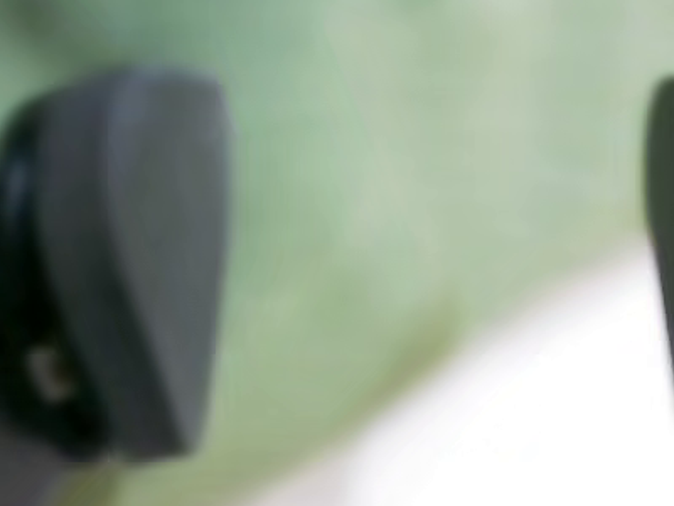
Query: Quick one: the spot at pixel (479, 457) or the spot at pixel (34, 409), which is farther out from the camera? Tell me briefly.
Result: The farther one is the spot at pixel (479, 457).
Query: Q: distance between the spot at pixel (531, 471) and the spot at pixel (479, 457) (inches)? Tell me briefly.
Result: ~0.5 inches
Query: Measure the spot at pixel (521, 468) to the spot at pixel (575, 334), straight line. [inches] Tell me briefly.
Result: 1.3 inches
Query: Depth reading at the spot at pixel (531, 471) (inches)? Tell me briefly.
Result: It's roughly 8.1 inches from the lens.
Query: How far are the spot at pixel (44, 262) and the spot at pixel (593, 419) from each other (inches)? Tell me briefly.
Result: Straight line: 6.1 inches.
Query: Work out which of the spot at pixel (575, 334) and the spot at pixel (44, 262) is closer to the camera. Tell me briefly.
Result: The spot at pixel (44, 262) is the nearer one.
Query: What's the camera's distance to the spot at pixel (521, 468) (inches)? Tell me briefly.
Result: Estimated at 8.1 inches.
